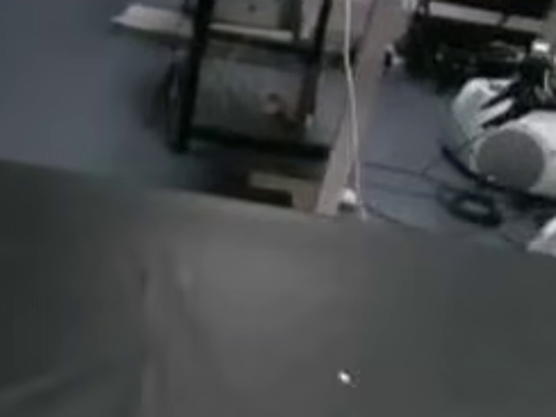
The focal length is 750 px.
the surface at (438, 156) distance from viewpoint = 2.9 m
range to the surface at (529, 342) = 0.5 m
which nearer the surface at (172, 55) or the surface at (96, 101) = The surface at (96, 101)
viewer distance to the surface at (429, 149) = 2.9 m
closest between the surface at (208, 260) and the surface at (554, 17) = The surface at (208, 260)
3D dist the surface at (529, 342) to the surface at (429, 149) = 2.5 m
